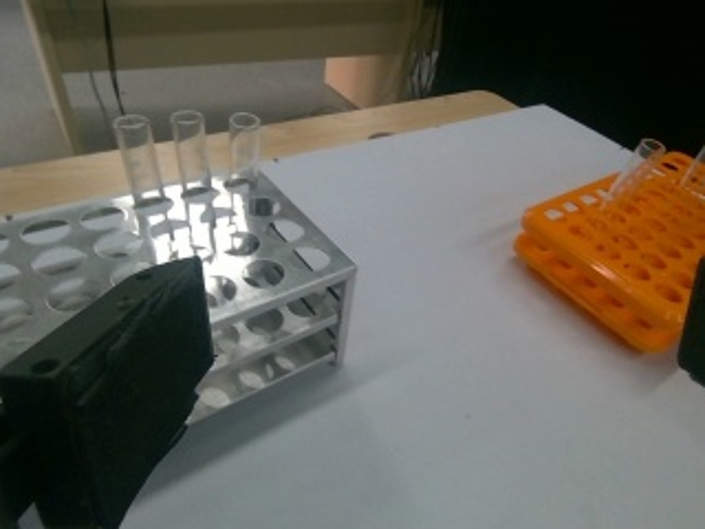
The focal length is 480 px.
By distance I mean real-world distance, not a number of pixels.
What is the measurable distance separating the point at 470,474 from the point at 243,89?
2.249m

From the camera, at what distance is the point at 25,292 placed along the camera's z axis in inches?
7.86

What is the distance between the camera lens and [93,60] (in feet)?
4.484

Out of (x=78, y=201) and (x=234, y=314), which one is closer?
(x=234, y=314)

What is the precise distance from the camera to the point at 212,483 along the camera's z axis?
0.723ft

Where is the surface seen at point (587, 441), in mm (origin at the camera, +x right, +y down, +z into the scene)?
(128, 97, 250)

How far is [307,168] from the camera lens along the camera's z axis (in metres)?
0.435

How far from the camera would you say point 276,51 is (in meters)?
1.615

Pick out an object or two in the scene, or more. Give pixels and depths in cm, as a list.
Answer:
- metal rack (93, 265): 21.3 cm

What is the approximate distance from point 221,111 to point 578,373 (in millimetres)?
1999

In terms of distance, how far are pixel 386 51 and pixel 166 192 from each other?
5.753 ft

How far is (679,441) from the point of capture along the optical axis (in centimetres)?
25.4

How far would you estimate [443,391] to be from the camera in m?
0.268

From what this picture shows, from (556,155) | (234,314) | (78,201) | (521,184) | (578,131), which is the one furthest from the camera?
(578,131)

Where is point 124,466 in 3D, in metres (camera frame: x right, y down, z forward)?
(-0.031, 0.028, 0.068)

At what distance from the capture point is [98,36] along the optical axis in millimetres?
1332

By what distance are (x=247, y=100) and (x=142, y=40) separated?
76.0 centimetres

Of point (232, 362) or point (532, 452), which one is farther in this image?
point (532, 452)
